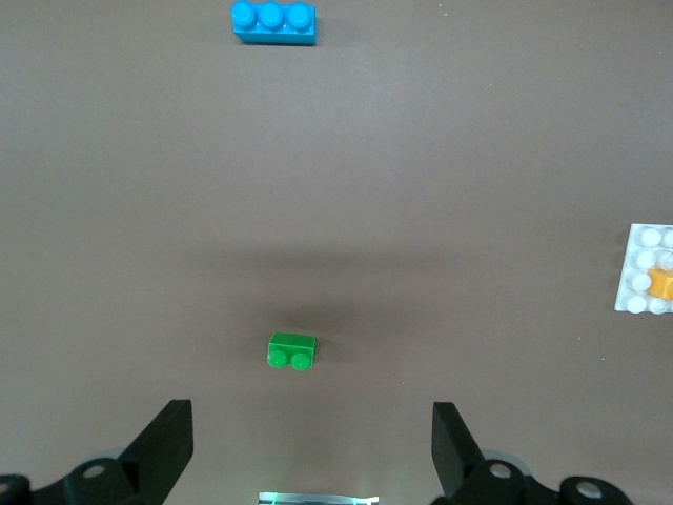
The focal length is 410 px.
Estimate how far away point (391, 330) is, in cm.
59.6
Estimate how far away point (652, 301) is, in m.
0.564
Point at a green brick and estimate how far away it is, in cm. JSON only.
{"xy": [291, 350], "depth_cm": 56.0}
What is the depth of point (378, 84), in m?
0.517
